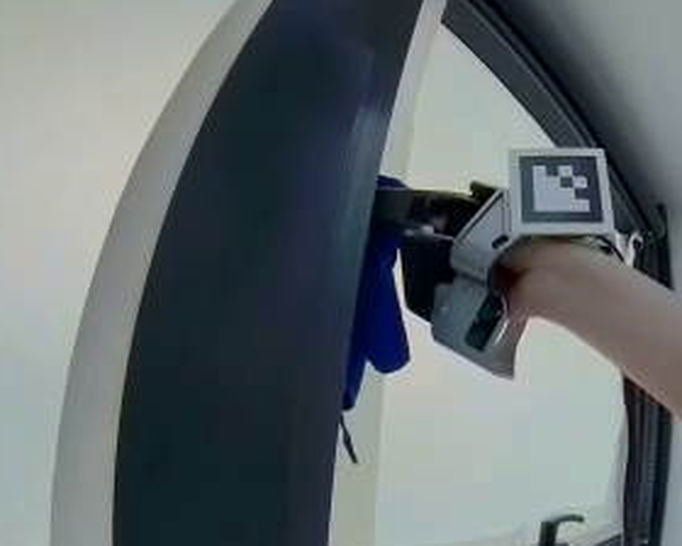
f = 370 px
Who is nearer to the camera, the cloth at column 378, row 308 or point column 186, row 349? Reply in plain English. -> The nearer to the camera, of the cloth at column 378, row 308 and point column 186, row 349, is point column 186, row 349.
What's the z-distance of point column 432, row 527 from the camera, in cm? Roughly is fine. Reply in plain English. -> The range from the camera to point column 432, row 527 is 31 cm.
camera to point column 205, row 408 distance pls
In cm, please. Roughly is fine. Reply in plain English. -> In camera coordinates, point column 205, row 408 has a depth of 15 cm.
